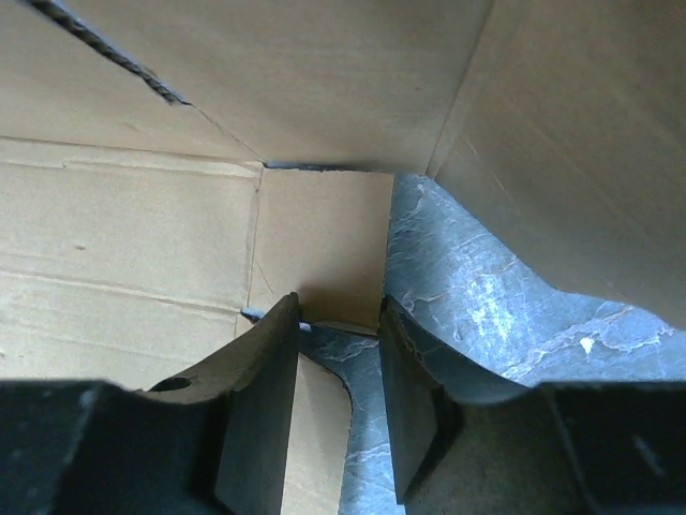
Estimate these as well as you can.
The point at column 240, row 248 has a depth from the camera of 0.161 m.
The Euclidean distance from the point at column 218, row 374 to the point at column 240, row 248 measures 0.087 m.
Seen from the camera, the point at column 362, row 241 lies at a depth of 0.150 m.
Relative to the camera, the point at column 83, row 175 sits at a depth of 0.170 m.
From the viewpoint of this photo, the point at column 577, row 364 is 0.148 m away.
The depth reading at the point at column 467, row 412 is 0.043 m.
